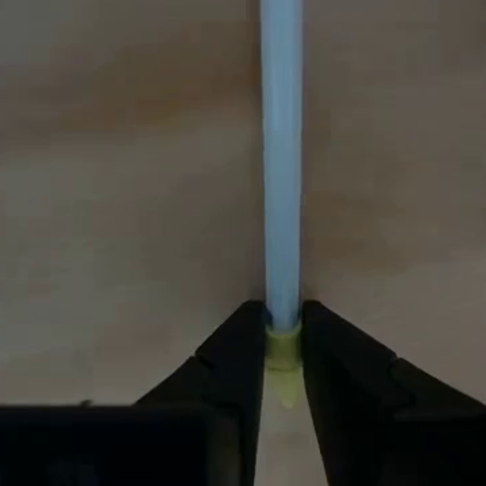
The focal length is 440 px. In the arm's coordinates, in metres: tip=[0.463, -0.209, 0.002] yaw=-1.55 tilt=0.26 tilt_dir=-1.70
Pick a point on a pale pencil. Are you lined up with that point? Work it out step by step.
Pale pencil: at (282, 161)
Where the gripper would land: (287, 323)
Error right in the image ≈ -0.002 m
Error up in the image ≈ 0.040 m
Image right, in the arm's axes = (cos(yaw), sin(yaw)) = (cos(-1.55), sin(-1.55)) = (0.021, -1.000)
Image up, in the arm's axes = (-sin(yaw), cos(yaw)) = (1.000, 0.021)
Move = error right * image right + error up * image up = -0.002 * (0.021, -1.000) + 0.040 * (1.000, 0.021) = (0.040, 0.003) m
Goal = tip + move = (0.463, -0.209) + (0.040, 0.003) = (0.503, -0.206) m
Distance to move = sqrt(0.040^2 + 0.003^2) = 0.040 m
Lined up (within 0.02 m)? 0.040 >= 0.02, so no
